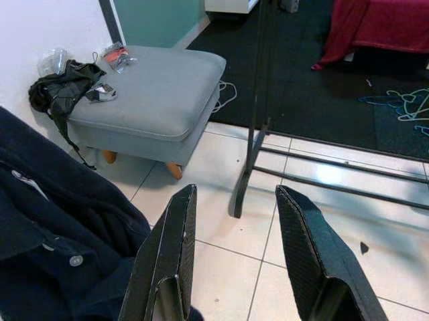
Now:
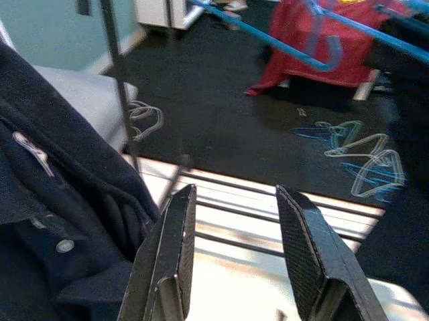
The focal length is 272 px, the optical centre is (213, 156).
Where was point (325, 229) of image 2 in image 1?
on the gripper
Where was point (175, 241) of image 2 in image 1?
on the gripper
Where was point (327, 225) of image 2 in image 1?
on the gripper
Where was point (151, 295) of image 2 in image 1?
on the gripper
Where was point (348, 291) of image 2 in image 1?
on the gripper
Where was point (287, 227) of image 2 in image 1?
on the gripper
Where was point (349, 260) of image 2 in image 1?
on the gripper
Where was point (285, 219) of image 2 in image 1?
on the gripper
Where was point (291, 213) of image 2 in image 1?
on the gripper
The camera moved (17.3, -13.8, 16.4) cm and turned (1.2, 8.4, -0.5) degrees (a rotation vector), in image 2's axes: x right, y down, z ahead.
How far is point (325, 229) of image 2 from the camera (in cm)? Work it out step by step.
Match in image 1: it moves with the camera, so can't triangulate
Depth: about 8.0 cm
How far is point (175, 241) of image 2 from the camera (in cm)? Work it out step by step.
Match in image 1: it moves with the camera, so can't triangulate
Depth: about 7.6 cm
